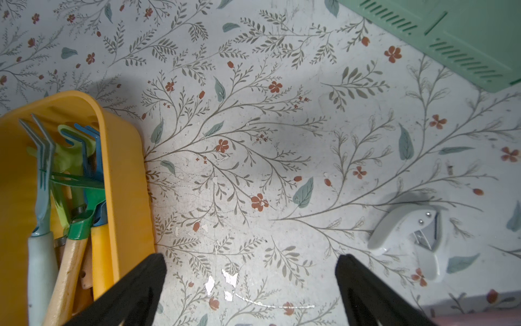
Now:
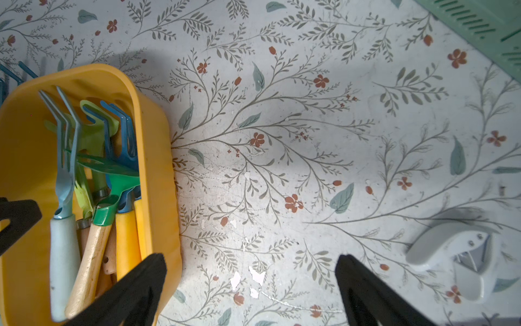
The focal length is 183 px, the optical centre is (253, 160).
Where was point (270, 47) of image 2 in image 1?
[228, 62]
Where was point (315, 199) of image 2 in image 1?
[279, 196]
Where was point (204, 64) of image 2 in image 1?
[171, 83]
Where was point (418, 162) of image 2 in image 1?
[370, 151]
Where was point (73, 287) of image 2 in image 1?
[50, 302]
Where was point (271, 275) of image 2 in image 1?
[243, 276]
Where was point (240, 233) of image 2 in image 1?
[211, 236]
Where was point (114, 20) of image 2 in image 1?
[92, 53]
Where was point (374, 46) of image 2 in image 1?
[319, 51]
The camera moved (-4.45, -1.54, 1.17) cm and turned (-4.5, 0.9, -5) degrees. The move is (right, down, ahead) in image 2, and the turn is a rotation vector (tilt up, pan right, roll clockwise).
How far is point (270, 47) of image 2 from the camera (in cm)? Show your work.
Match in image 1: (228, 62)
Lens distortion: small, but non-square pixels can throw off triangulation
Estimated depth ~ 21.5 cm
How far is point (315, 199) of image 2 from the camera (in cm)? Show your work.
Match in image 1: (279, 196)
Lens distortion: small
Corrected for the turn = (279, 196) rotated by (4.5, -0.9, 5) degrees = (273, 183)
Parallax in x = 273 - 315 = -42 px
Pixels from centre = 273 - 253 = 20 px
Depth = (focal length * move right - pixels from centre * move ahead) / parallax = (183 * (-4.45) - 20 * 1.17) / (-42) = (-814.35 - 23.4) / (-42) = -837.75 / (-42) = 19.9 cm
